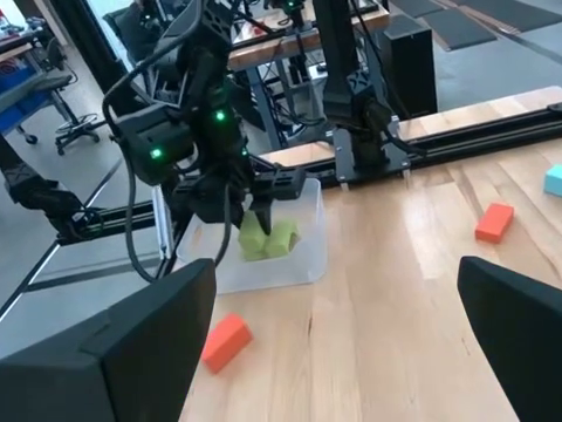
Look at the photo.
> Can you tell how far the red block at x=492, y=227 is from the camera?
47 centimetres
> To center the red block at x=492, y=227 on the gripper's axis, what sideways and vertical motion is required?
22 centimetres right, 14 centimetres down
